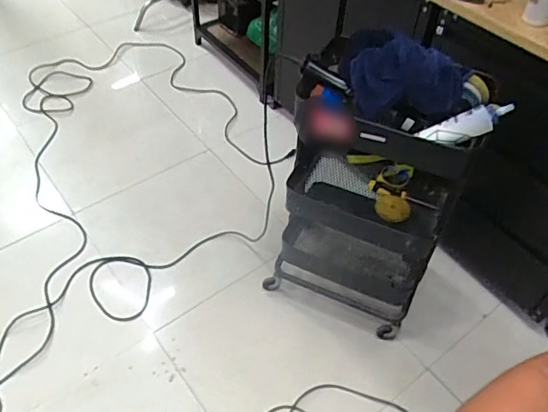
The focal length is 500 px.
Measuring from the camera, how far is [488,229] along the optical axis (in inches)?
56.43

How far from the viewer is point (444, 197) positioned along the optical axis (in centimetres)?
143.0

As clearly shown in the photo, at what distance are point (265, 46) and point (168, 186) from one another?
88.4 centimetres

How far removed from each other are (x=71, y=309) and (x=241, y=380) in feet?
2.018

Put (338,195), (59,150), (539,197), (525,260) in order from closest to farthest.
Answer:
(539,197), (525,260), (338,195), (59,150)

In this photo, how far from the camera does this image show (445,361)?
149.7 cm

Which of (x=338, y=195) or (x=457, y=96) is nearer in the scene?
(x=457, y=96)

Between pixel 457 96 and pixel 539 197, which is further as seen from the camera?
pixel 539 197

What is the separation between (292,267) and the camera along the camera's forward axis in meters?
1.581

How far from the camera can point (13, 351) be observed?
4.956 ft

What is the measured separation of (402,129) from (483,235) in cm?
53.3

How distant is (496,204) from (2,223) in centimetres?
176.0

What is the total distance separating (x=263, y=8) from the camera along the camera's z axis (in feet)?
7.578

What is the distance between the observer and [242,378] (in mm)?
1488

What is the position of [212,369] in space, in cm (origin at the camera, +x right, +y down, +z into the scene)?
(-18.6, 49.1, 150.5)

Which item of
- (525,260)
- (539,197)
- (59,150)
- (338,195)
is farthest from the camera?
(59,150)

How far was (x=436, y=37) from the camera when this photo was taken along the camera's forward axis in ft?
4.539

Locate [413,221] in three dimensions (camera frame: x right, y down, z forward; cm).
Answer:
(39.1, 4.4, 139.3)

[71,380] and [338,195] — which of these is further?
[338,195]

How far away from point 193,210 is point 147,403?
70.2cm

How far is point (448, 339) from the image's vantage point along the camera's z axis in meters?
1.539

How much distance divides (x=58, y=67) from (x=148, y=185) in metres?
0.982

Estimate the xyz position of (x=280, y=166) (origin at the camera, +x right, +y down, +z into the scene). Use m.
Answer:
(0.025, -0.155, 1.954)
